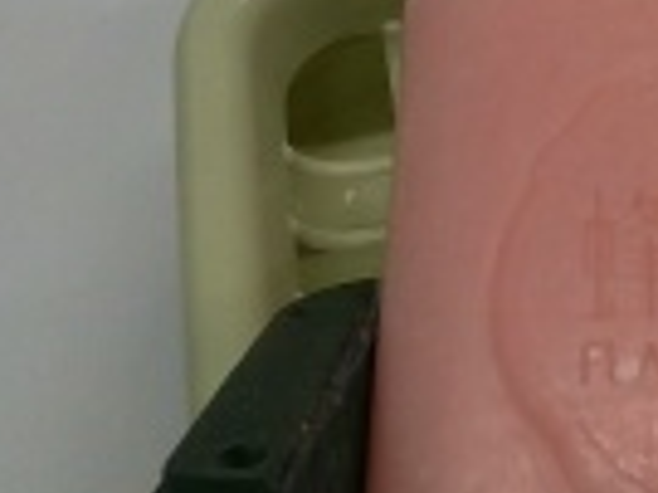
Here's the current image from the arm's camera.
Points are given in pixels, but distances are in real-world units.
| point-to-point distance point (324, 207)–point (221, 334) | 2.9 cm. |
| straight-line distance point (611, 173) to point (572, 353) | 1.3 cm. |
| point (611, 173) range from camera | 7.3 cm. |
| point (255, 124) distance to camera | 12.3 cm. |
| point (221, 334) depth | 10.5 cm. |
